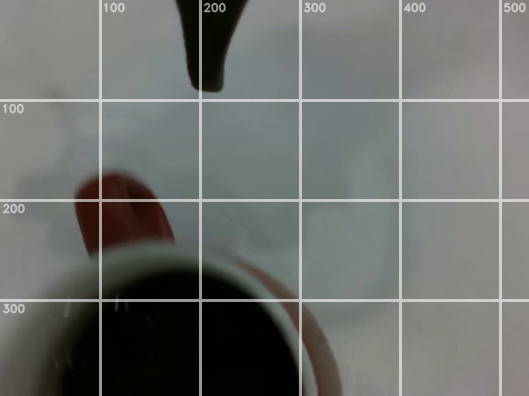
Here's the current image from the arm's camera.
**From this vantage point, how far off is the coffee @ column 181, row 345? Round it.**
Around 8 inches

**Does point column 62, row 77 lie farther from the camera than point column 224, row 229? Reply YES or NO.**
YES

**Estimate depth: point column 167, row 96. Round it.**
Around 11 inches

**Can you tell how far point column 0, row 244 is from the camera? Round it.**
Around 10 inches

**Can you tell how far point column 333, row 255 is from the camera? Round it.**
Around 9 inches

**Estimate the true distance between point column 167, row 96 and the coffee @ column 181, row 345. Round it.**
Around 5 inches

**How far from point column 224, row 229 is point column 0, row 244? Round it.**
Around 4 inches

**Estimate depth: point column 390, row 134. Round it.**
Around 10 inches

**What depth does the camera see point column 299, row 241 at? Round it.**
Around 9 inches

